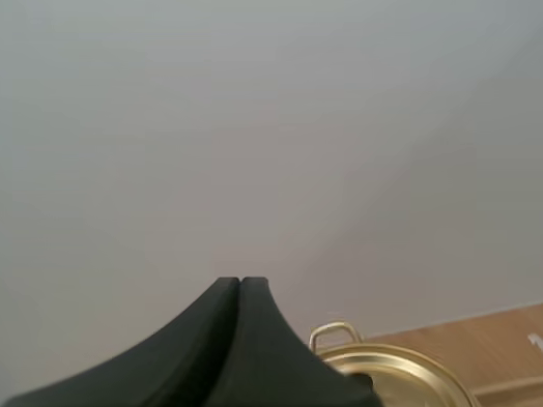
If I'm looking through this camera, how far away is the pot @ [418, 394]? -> Approximately 329 mm.
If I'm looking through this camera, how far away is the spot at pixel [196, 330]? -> Approximately 83 mm.
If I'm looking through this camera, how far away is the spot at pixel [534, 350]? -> Approximately 447 mm.
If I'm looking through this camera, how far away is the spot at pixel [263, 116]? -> Approximately 443 mm.
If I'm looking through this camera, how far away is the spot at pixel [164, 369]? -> Approximately 65 mm.
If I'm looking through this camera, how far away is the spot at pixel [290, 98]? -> Approximately 438 mm.
